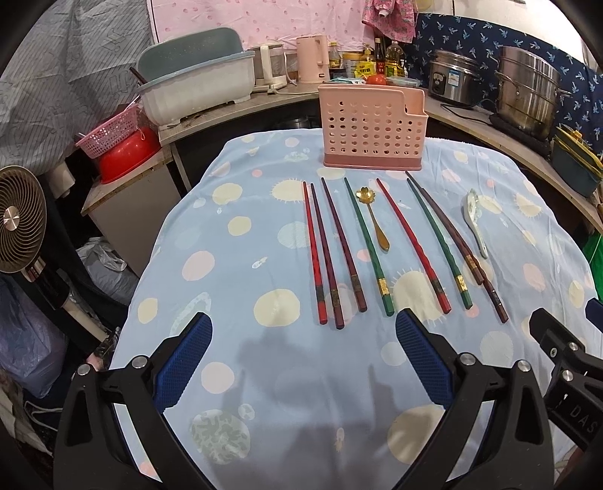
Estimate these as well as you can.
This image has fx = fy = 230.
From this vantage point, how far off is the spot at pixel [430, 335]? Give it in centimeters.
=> About 8.3 centimeters
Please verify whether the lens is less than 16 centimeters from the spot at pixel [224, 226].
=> No
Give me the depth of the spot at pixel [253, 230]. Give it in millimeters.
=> About 299 millimeters
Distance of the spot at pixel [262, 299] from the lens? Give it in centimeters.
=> About 22.8 centimeters
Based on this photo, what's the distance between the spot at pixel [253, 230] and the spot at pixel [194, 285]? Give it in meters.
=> About 0.105 meters
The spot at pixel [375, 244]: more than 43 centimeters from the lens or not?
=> No
